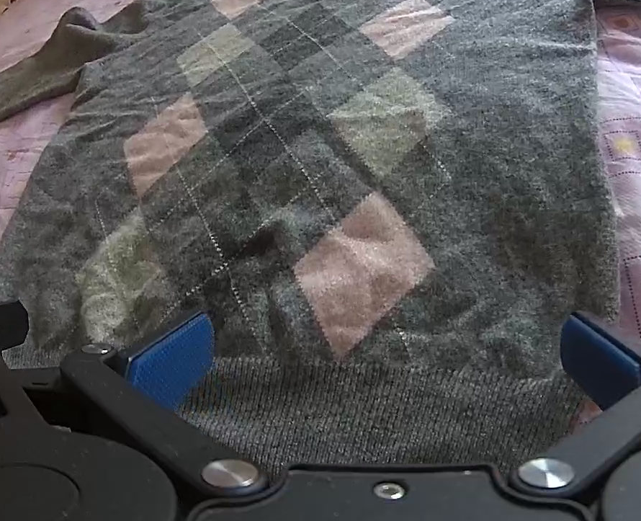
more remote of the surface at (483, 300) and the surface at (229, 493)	surface at (483, 300)
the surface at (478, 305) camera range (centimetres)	22
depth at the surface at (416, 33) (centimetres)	33
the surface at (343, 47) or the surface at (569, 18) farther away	surface at (343, 47)
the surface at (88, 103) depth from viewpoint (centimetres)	39
